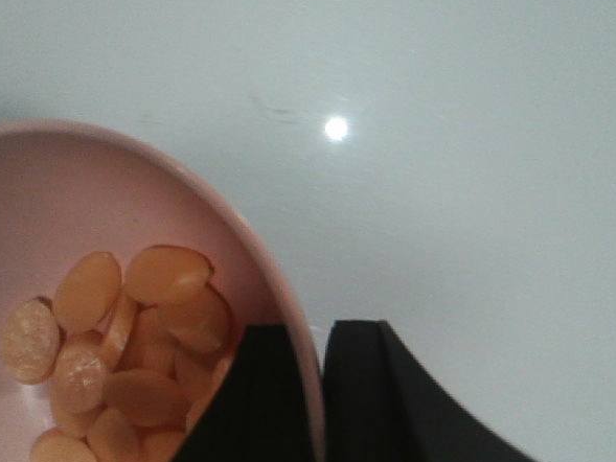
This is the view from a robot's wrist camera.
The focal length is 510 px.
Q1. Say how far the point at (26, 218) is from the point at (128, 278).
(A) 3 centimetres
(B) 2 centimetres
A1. (A) 3 centimetres

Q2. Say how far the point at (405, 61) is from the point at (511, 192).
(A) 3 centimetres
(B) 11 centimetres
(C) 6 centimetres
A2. (B) 11 centimetres

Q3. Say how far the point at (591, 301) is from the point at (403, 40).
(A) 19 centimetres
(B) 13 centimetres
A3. (A) 19 centimetres

